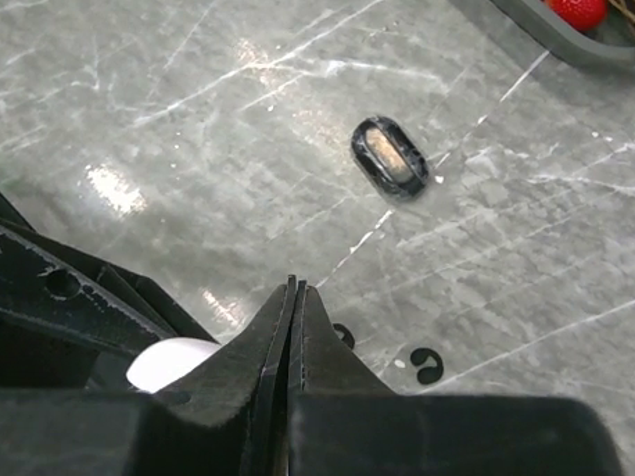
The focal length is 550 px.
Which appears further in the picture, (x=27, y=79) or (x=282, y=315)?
(x=27, y=79)

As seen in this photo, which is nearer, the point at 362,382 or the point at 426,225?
the point at 362,382

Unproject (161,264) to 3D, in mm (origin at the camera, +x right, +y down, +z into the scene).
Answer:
(-123, 21, 431)

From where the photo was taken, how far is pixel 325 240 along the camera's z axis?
421mm

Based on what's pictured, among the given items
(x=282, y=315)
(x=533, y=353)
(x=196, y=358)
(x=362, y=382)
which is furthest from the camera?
(x=533, y=353)

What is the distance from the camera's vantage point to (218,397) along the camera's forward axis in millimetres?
75

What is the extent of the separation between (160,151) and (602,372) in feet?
1.24

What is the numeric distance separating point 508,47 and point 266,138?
0.655 feet

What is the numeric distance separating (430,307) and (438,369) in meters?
0.05

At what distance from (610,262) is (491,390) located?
5.10 inches

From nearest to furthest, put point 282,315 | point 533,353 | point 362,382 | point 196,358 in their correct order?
point 362,382, point 282,315, point 196,358, point 533,353

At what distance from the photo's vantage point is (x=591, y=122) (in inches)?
16.14

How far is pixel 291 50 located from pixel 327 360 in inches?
14.96

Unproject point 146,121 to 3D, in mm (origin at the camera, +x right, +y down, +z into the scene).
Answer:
(-139, -94, 438)

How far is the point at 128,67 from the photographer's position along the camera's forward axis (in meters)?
0.44

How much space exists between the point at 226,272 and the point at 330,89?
16.5 cm

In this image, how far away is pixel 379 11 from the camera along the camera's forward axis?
42.7 centimetres

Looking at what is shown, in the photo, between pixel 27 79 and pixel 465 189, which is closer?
pixel 465 189

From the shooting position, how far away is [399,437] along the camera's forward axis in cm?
3.2

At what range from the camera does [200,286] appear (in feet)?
1.40

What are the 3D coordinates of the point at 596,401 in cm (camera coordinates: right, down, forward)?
(20.5, 12.0, 39.9)

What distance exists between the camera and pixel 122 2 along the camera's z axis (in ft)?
1.46

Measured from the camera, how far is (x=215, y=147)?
0.43 m
